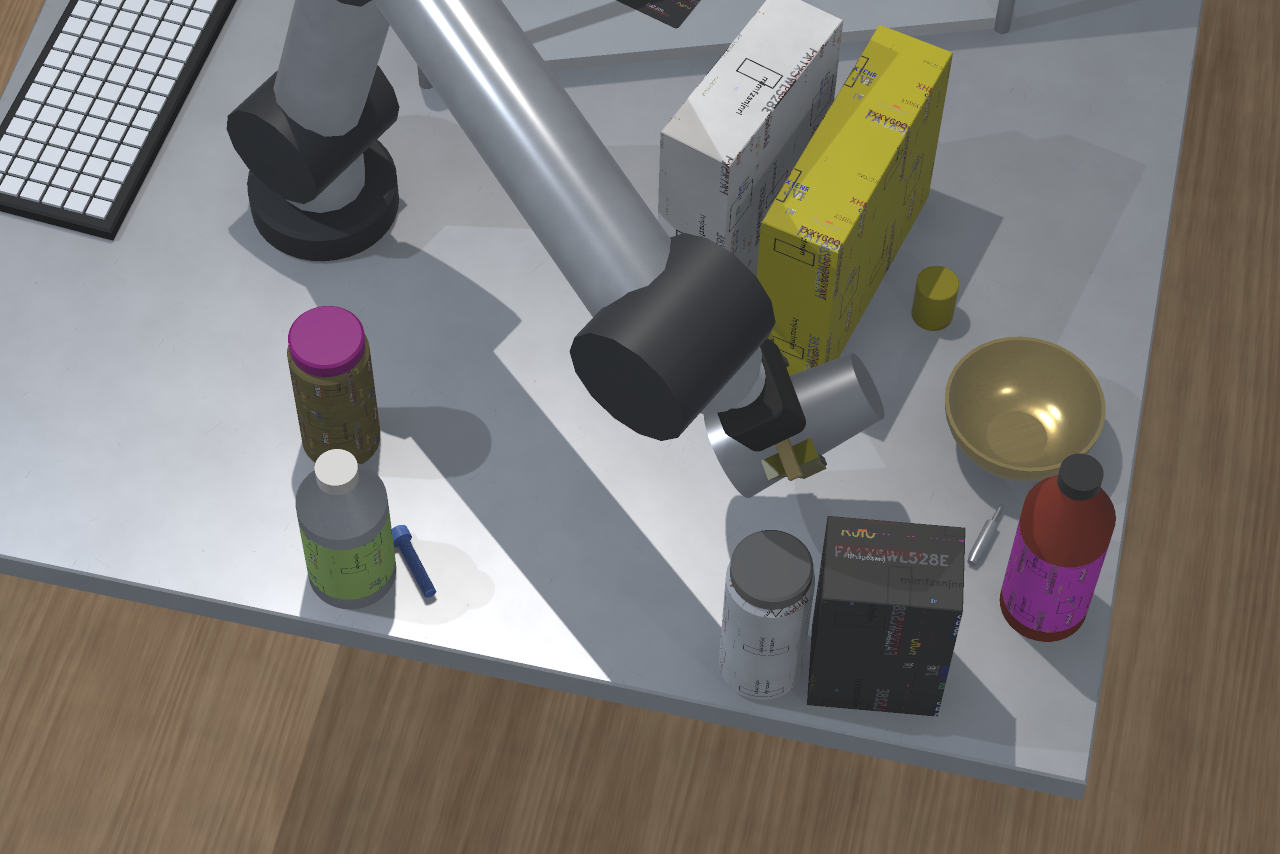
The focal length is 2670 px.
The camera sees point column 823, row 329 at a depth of seven feet.
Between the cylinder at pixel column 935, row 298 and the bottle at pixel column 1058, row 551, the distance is one foot.
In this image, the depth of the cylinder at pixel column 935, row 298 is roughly seven feet.
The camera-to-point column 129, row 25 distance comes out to seven feet.
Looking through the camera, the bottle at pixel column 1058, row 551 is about six feet away.
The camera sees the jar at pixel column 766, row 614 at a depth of six feet.
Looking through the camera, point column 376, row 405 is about seven feet away.
